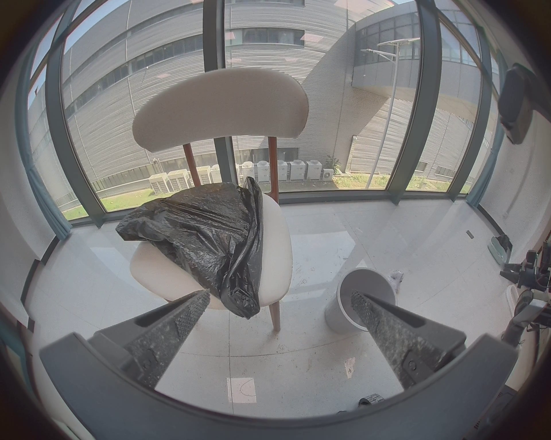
Question: The spot at <406, 251> closer than 23 inches to the lens? Answer yes or no.
Answer: no

Question: I want the one farther from the camera, the spot at <368, 181> or the spot at <226, 133>.
Answer: the spot at <368, 181>

Question: Guess how far the spot at <178, 226> is from the lens.
Answer: 10 inches

Question: How much is the distance from the spot at <226, 133> to the spot at <406, 251>?
Answer: 48 inches

Question: Is the spot at <260, 328> less than 10 inches from the camera? Answer yes or no.
Answer: no

